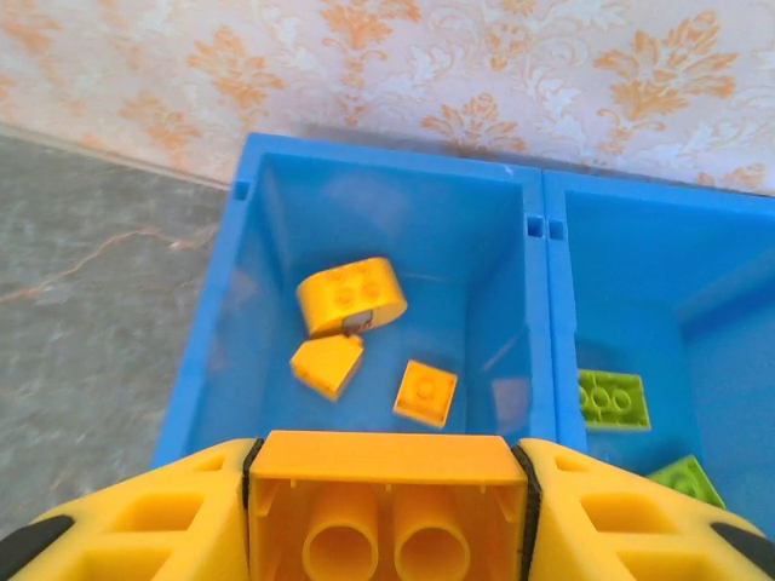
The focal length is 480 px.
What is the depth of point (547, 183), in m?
0.239
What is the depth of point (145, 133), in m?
0.349
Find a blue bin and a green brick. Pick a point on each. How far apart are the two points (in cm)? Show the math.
Blue bin: pixel (313, 206), depth ≈ 27.2 cm
Green brick: pixel (612, 398), depth ≈ 28.3 cm
Difference across the image ≈ 21.0 cm
Depth difference = 28.3 - 27.2 = 1.1 cm
Straight-line distance = sqrt(difference across the image^2 + depth difference^2) = sqrt(21.0^2 + 1.1^2) = 21.0 cm
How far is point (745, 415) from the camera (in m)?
0.268
